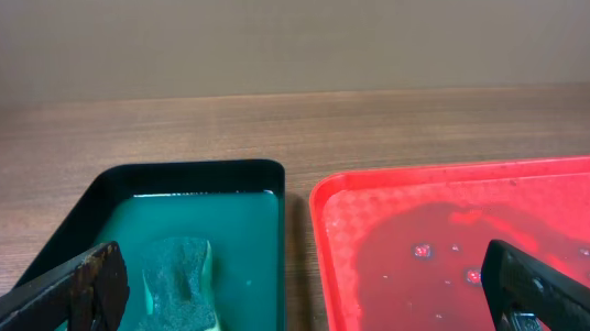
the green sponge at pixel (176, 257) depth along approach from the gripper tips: 13.5 centimeters
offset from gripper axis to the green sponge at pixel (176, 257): left: 10.0 centimeters / down: 13.6 centimeters
